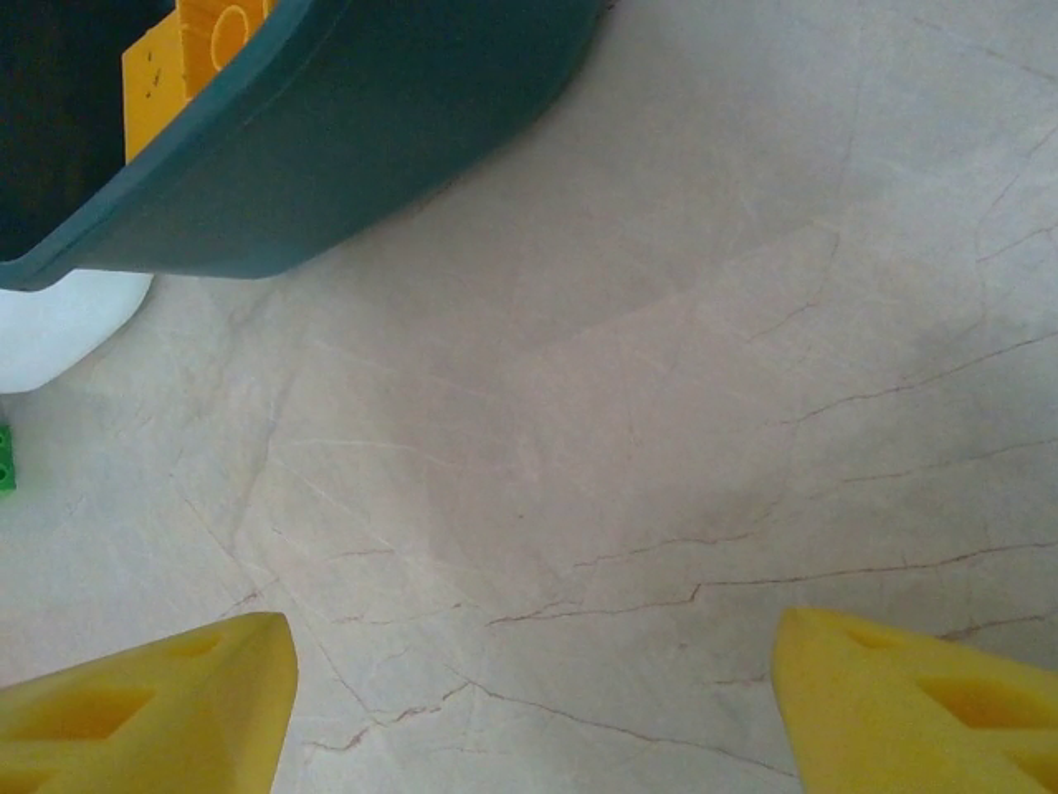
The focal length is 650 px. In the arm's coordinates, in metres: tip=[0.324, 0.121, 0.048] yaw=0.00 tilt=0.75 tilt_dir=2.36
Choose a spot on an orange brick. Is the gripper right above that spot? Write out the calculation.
Orange brick: at (190, 50)
Going straight down, the gripper lands at: (640, 587)
Error right in the picture ≈ -0.093 m
Error up in the picture ≈ 0.119 m
Picture right, in the arm's axes = (cos(yaw), sin(yaw)) = (cos(0.00), sin(0.00)) = (1.000, 0.000)
Picture up, in the arm's axes = (-sin(yaw), cos(yaw)) = (0.000, 1.000)
Move = error right * picture right + error up * picture up = -0.093 * (1.000, 0.000) + 0.119 * (0.000, 1.000) = (-0.093, 0.119) m
New position = tip + move = (0.324, 0.121) + (-0.093, 0.119) = (0.231, 0.240) m
Length of the move = sqrt((-0.093)^2 + 0.119^2) = 0.151 m
Lined up (within 0.02 m)? 0.151 >= 0.02, so no
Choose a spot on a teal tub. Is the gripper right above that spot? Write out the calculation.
Teal tub: at (381, 149)
Going straight down, the gripper lands at: (640, 587)
Error right in the picture ≈ -0.036 m
Error up in the picture ≈ 0.083 m
Picture right, in the arm's axes = (cos(yaw), sin(yaw)) = (cos(0.00), sin(0.00)) = (1.000, 0.000)
Picture up, in the arm's axes = (-sin(yaw), cos(yaw)) = (0.000, 1.000)
Move = error right * picture right + error up * picture up = -0.036 * (1.000, 0.000) + 0.083 * (0.000, 1.000) = (-0.036, 0.083) m
New position = tip + move = (0.324, 0.121) + (-0.036, 0.083) = (0.288, 0.204) m
Length of the move = sqrt((-0.036)^2 + 0.083^2) = 0.090 m
Lined up (within 0.02 m)? 0.090 >= 0.02, so no
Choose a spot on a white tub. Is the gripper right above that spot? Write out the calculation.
White tub: at (66, 323)
Going straight down, the gripper lands at: (640, 587)
Error right in the picture ≈ -0.180 m
Error up in the picture ≈ 0.066 m
Picture right, in the arm's axes = (cos(yaw), sin(yaw)) = (cos(0.00), sin(0.00)) = (1.000, 0.000)
Picture up, in the arm's axes = (-sin(yaw), cos(yaw)) = (0.000, 1.000)
Move = error right * picture right + error up * picture up = -0.180 * (1.000, 0.000) + 0.066 * (0.000, 1.000) = (-0.180, 0.066) m
New position = tip + move = (0.324, 0.121) + (-0.180, 0.066) = (0.144, 0.187) m
Length of the move = sqrt((-0.180)^2 + 0.066^2) = 0.192 m
Lined up (within 0.02 m)? 0.192 >= 0.02, so no
